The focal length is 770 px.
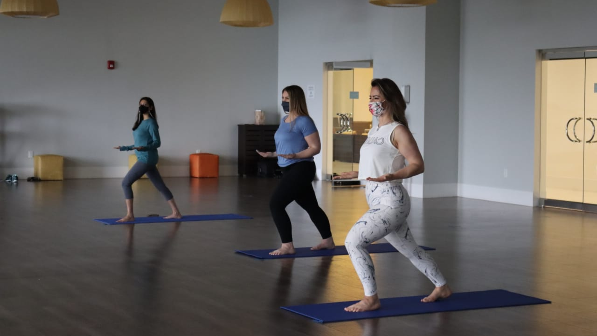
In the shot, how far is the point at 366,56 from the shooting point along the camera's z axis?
1494cm

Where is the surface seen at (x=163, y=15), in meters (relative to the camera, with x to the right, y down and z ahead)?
(-2.95, -3.35, 16.92)

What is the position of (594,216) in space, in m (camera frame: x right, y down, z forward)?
(4.17, 0.69, 10.91)

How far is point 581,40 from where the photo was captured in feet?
37.0

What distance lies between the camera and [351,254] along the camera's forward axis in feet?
16.2

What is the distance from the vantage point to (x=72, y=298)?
5.37 metres

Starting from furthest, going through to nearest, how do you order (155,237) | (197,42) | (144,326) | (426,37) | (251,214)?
(197,42) > (426,37) > (251,214) > (155,237) > (144,326)

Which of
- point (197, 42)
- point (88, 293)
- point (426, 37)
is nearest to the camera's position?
point (88, 293)

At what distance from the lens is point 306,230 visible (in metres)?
9.00

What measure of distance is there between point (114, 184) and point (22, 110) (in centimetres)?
258

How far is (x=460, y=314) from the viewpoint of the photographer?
506cm

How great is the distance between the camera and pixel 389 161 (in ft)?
16.4

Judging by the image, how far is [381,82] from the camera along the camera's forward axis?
16.7 feet

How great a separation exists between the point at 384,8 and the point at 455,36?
161 cm

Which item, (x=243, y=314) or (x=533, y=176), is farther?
(x=533, y=176)

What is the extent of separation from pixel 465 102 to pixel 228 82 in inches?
252

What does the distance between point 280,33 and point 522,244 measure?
10980mm

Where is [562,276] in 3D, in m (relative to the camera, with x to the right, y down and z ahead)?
(2.22, 0.91, 6.49)

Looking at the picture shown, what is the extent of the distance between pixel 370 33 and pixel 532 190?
4571 mm

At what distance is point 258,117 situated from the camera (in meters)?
17.8

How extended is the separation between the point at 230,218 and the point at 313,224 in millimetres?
1139

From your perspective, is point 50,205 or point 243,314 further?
point 50,205

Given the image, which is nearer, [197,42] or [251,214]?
[251,214]
